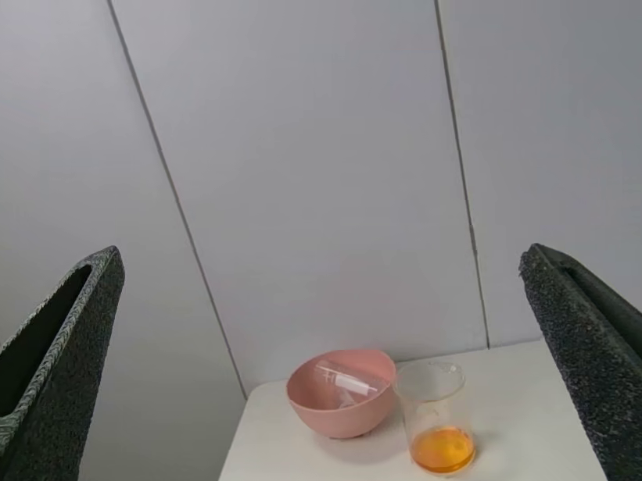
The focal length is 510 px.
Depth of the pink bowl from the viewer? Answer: roughly 62.2 cm
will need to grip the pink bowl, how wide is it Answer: roughly 13.8 cm
